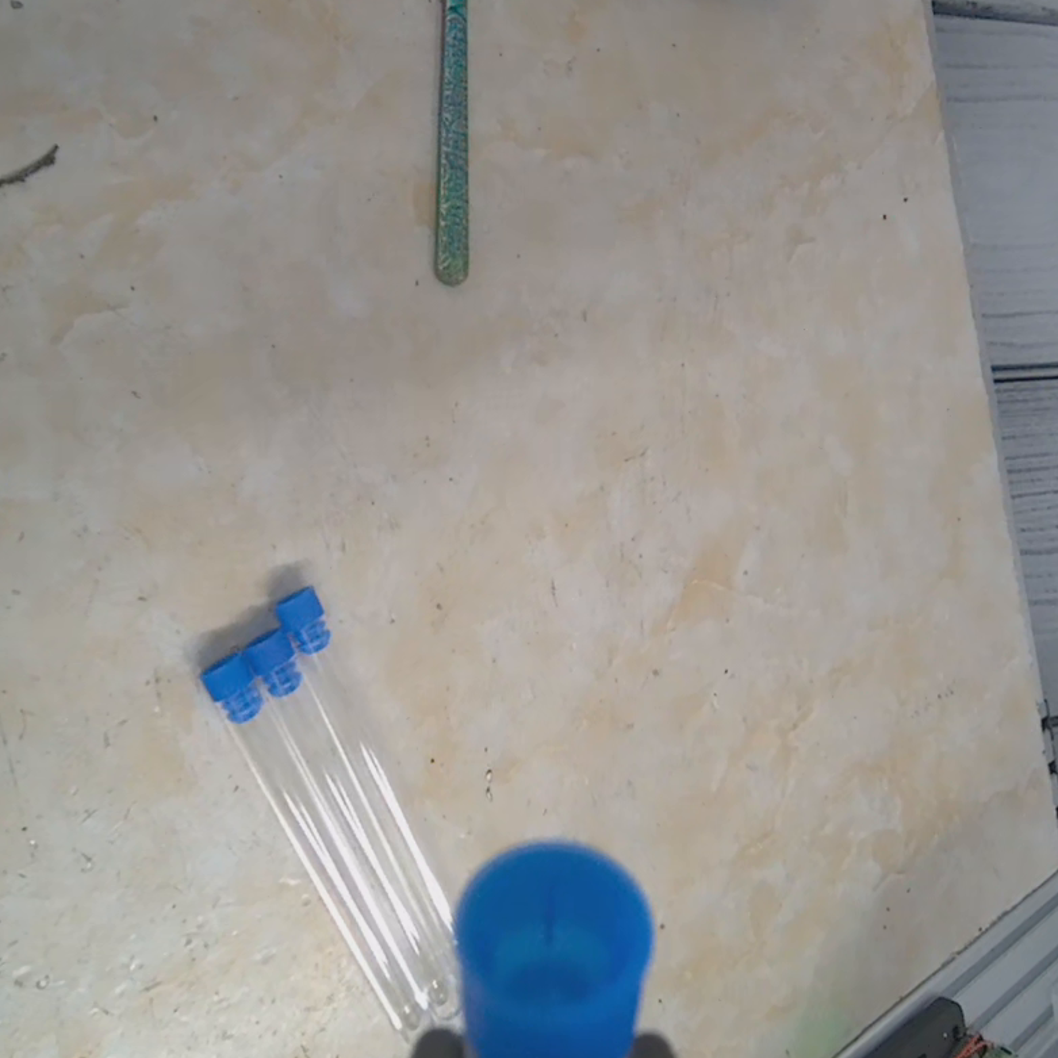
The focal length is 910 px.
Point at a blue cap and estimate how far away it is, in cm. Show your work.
Position in the image: (551, 911)
Edges: (463, 996), (642, 976)
Size in pixels = √((642 − 463)² + (996 − 976)²) = 180 px
Real size ≈ 1.4 cm
Depth = focal length × real size ÷ size in pixels = 910 × 1.4 ÷ 180 = 7.1 cm
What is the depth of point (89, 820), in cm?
29.4
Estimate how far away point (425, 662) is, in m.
0.359
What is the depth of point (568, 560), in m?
0.398
